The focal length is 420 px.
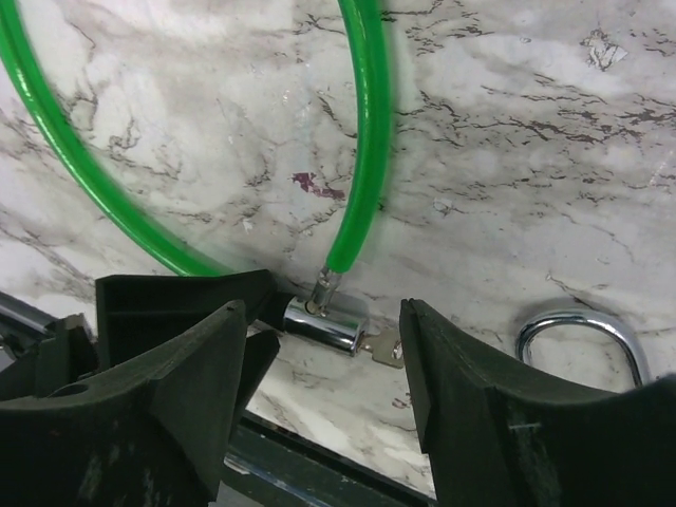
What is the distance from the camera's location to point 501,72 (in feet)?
0.42

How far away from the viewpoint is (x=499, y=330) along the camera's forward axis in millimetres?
182

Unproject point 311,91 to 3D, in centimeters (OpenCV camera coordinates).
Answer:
(-1.2, -6.4, 15.9)

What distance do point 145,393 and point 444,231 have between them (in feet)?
0.41

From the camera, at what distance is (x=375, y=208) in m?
0.17

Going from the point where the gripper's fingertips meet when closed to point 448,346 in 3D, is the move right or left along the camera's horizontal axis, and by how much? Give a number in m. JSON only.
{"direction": "right", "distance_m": 0.031}

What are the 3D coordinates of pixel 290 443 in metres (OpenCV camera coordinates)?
(-0.040, 0.149, 0.329)

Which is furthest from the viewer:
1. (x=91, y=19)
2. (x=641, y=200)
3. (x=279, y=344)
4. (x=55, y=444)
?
(x=279, y=344)

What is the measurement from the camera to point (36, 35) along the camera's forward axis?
0.664ft

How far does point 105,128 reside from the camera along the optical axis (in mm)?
218

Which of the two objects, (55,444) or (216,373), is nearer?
(55,444)

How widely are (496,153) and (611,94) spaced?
36 millimetres

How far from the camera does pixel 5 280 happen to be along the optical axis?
386 mm

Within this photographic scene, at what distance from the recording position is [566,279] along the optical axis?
0.16m

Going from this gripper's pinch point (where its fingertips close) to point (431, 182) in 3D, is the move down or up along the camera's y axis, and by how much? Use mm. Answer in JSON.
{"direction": "up", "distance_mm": 48}

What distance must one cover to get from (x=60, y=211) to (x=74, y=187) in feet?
0.12

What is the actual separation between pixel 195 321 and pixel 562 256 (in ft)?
0.51

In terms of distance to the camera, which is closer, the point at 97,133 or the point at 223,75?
the point at 223,75

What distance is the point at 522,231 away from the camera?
154 mm

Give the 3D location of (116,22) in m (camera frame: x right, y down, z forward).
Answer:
(-0.098, -0.102, 0.179)

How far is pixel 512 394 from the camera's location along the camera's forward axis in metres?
0.06

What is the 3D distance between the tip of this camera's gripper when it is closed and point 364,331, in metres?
0.07

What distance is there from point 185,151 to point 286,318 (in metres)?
0.10

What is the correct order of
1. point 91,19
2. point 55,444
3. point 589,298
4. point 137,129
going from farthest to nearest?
point 137,129, point 91,19, point 589,298, point 55,444

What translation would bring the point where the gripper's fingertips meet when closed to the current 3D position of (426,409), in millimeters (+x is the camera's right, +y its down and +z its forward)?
(30, 24, -31)

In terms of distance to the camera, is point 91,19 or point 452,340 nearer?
point 452,340

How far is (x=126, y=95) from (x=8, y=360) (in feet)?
1.37
